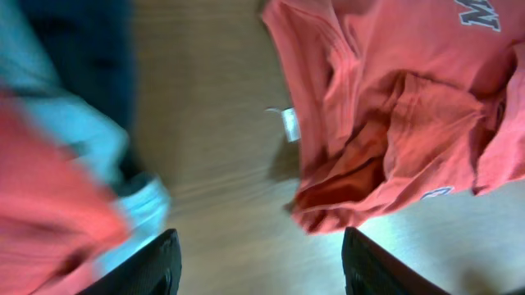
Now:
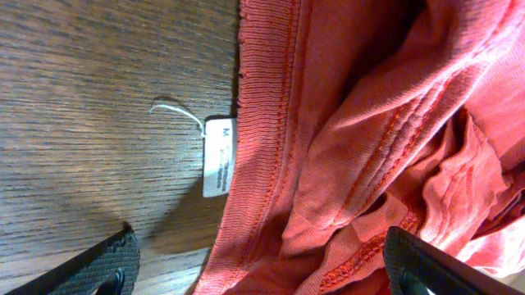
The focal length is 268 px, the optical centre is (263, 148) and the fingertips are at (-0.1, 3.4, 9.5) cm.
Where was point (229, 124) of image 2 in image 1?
[292, 110]
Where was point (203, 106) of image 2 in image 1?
[281, 106]
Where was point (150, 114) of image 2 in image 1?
[264, 113]
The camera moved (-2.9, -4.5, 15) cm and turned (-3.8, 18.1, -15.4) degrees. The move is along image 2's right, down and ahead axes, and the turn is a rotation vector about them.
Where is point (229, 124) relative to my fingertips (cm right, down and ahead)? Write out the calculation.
Match in image 1: (292, 110)
Lens distortion: small
With the camera's turn undone = (292, 110) rotated by (3.8, -18.1, 15.4) degrees = (219, 89)
Shift in y = 89 - 124 = -35 px
Pixels from centre = 89 - 148 = -59 px
Depth = (focal length * move down - pixels from centre * move ahead) / shift = (268 * (-4.5) - (-59) * 15) / (-35) = (-1206 - (-885)) / (-35) = -321 / (-35) = 9.2 cm
Right of the camera = (x - centre x) * depth / focal length = (229 - 263) * 9.2 / 268 = -1.2 cm
Down from the camera = (y - centre y) * depth / focal length = (124 - 148) * 9.2 / 268 = -0.8 cm
From the fingertips = (right, down, depth) - fingertips = (-1.2, -0.8, 9.2) - (-0.1, 3.4, 9.5) = (-1.1, -4.2, -0.3) cm
Would the fingertips close on that exact spot? no
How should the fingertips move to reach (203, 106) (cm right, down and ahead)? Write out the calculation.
Match in image 1: (281, 106)
Lens distortion: small
With the camera's turn undone = (281, 106) rotated by (3.8, -18.1, 15.4) degrees = (209, 81)
Shift in y = 81 - 106 = -25 px
Pixels from centre = 81 - 148 = -67 px
Depth = (focal length * move down - pixels from centre * move ahead) / shift = (268 * (-4.5) - (-67) * 15) / (-25) = (-1206 - (-1005)) / (-25) = -201 / (-25) = 8.0 cm
Right of the camera = (x - centre x) * depth / focal length = (203 - 263) * 8.0 / 268 = -1.8 cm
Down from the camera = (y - centre y) * depth / focal length = (106 - 148) * 8.0 / 268 = -1.3 cm
From the fingertips = (right, down, depth) - fingertips = (-1.8, -1.3, 8.0) - (-0.1, 3.4, 9.5) = (-1.7, -4.7, -1.5) cm
Would the fingertips close on that exact spot? no
